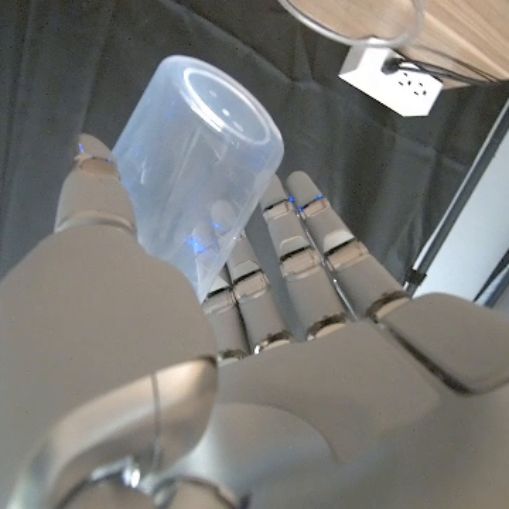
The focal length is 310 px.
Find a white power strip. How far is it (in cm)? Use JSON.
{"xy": [405, 91], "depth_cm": 49.6}
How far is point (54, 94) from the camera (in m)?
0.500
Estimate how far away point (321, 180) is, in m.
0.580
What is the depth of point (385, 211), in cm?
60.3
